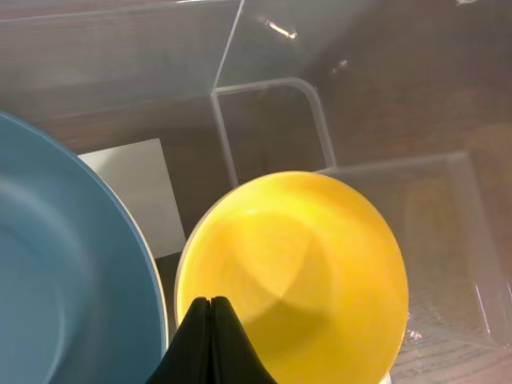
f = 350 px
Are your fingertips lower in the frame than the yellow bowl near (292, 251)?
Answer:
yes
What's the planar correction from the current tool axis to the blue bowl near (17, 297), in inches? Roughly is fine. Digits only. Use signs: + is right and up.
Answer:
-4, -2
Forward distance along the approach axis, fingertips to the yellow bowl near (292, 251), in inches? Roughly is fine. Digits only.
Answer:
4
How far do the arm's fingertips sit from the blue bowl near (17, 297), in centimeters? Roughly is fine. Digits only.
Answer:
13
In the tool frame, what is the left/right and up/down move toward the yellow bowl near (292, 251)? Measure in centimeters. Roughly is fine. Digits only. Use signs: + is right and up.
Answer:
+5, -5
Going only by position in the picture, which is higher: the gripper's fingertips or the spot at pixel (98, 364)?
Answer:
the gripper's fingertips
